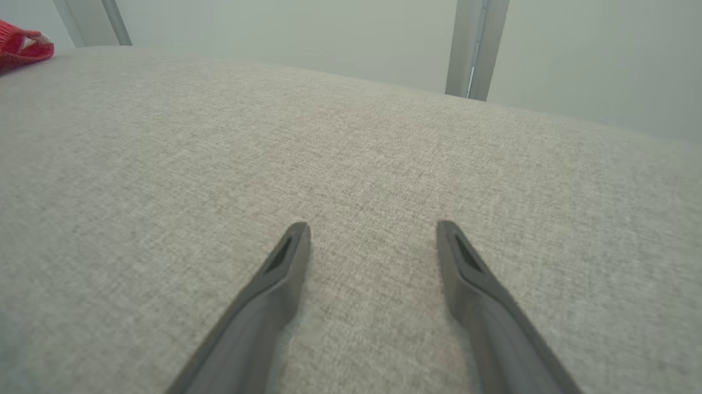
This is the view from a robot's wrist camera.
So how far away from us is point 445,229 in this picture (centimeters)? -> 10.0 centimeters
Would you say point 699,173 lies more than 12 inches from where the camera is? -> No
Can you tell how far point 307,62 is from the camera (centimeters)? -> 62.0 centimeters
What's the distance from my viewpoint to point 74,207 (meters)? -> 0.130 meters
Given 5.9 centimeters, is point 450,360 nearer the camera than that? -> No
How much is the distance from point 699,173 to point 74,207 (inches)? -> 10.8 inches
